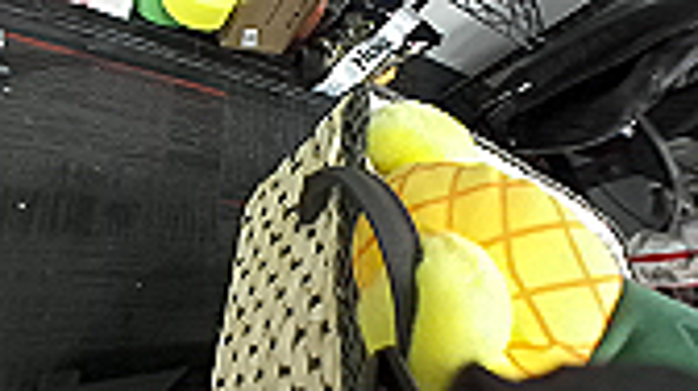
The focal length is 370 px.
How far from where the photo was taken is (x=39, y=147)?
0.689 meters

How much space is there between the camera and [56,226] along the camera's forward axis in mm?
693

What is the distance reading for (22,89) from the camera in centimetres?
71.6

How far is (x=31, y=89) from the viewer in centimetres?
71.1

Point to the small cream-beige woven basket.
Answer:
(297, 280)

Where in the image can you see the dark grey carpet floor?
(114, 197)

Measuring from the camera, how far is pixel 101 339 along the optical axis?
0.680 metres

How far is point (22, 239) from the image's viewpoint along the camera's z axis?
668mm
